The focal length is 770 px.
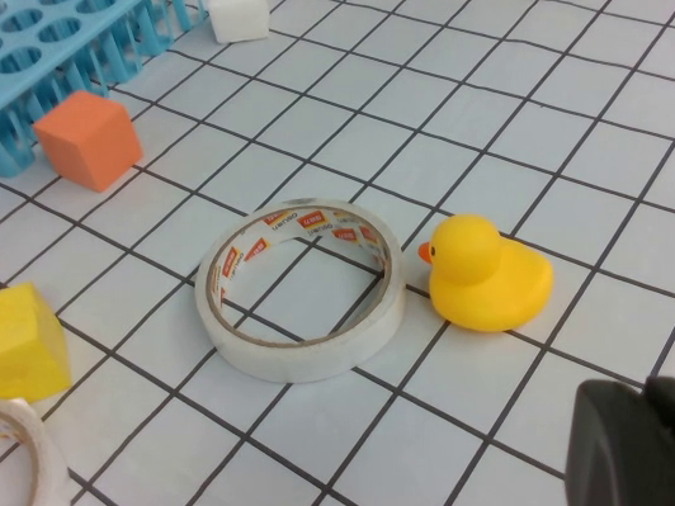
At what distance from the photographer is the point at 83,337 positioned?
350 millimetres

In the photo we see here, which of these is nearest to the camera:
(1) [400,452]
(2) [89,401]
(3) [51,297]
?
(1) [400,452]

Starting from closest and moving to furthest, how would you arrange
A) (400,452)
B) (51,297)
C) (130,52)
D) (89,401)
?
(400,452)
(89,401)
(51,297)
(130,52)

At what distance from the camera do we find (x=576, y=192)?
37.4cm

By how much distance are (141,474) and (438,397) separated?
4.62 inches

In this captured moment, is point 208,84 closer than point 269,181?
No

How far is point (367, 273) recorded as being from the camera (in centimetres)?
35.3

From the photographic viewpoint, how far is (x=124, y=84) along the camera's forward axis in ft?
1.637

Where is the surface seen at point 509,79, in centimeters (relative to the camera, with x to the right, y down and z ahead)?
(9.9, -10.1, 44.7)

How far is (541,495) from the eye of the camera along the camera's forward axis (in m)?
0.271

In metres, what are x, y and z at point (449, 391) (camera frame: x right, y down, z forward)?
(0.044, 0.054, 0.305)

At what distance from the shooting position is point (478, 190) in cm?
38.3

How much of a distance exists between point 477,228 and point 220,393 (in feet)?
0.407

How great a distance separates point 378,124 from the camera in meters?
0.433

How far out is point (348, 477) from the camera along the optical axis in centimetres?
28.4

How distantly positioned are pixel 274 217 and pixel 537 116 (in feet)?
0.524

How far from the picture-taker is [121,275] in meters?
0.374

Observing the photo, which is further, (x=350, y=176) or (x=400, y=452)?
(x=350, y=176)

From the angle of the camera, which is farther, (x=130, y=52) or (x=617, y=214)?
(x=130, y=52)

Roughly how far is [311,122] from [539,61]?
14.0 cm

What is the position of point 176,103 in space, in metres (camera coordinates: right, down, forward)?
(-0.099, -0.092, 0.475)

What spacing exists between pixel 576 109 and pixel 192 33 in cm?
26.7

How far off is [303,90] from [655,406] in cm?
38.9
